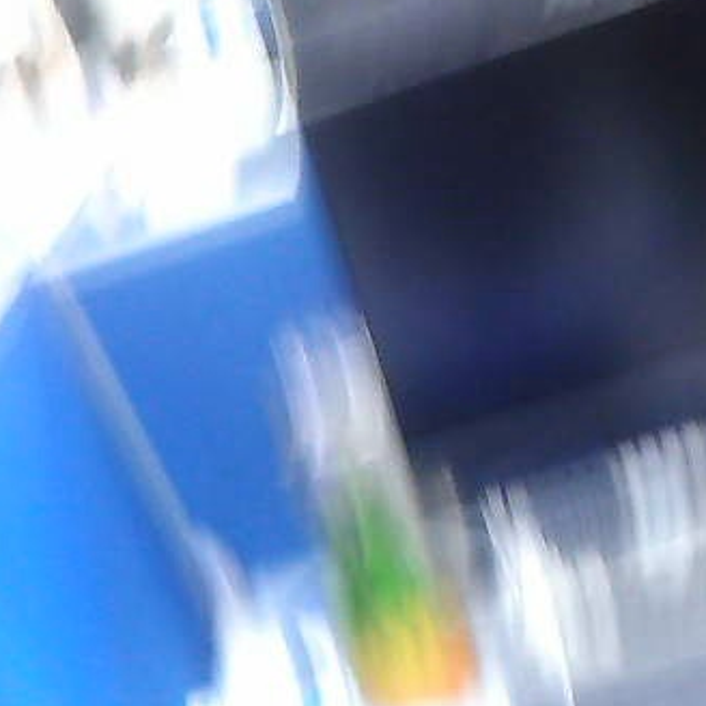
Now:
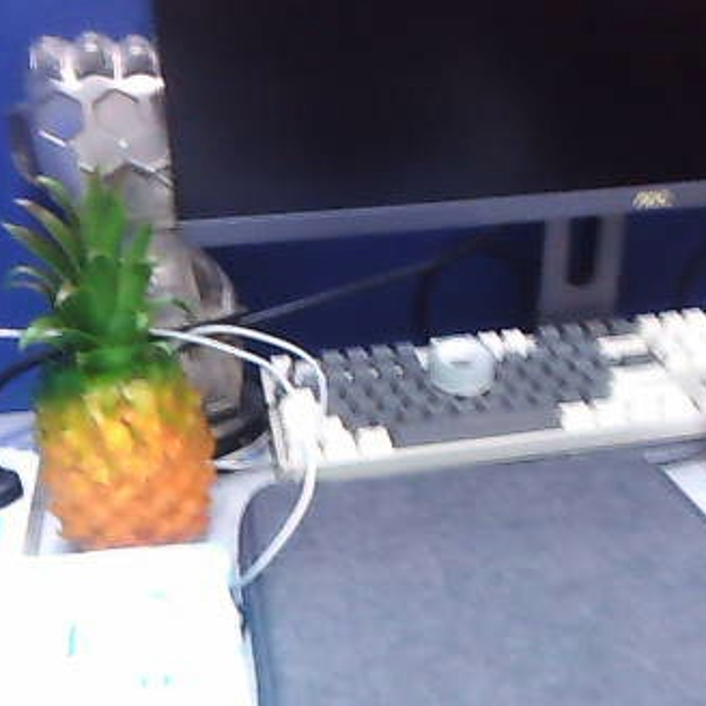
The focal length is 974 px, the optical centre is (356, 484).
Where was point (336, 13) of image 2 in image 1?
[503, 271]
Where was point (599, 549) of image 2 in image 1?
out of view
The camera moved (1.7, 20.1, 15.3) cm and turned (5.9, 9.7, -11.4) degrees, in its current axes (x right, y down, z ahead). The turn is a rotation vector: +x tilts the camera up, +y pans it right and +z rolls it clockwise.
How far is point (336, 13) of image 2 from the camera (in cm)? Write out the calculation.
Same point in image 1: (503, 271)
Lens distortion: small
With the camera's turn undone = (503, 271) rotated by (-5.9, -9.7, 11.4) degrees = (365, 392)
Shift in y = 392 - 13 = 379 px
Pixels from centre = 392 - 484 = -92 px
Depth = (focal length * move down - pixels from centre * move ahead) / shift = (974 * 20.1 - (-92) * 15.3) / 379 = (19577.4 - (-1407.6)) / 379 = 20985 / 379 = 55.4 cm
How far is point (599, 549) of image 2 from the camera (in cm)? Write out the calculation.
Same point in image 1: out of view, so can't triangulate
Depth ≈ 53.4 cm
